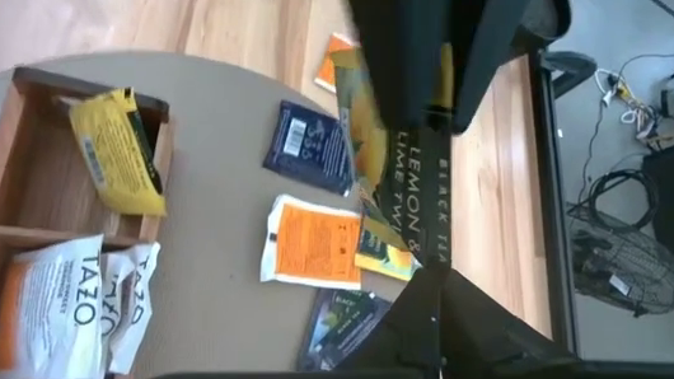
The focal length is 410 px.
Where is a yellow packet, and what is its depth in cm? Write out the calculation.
Location: (117, 146)
Edge pixels: (98, 95), (136, 215)
Apparent size = sqrt((136 - 98)^2 + (215 - 95)^2) = 126 px
Actual size ≈ 6.6 cm
Distance = focal length * actual size / apparent size = 410 * 6.6 / 126 = 21.5 cm
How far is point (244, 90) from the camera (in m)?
0.33
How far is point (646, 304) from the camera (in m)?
1.23
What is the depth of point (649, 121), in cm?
241.7
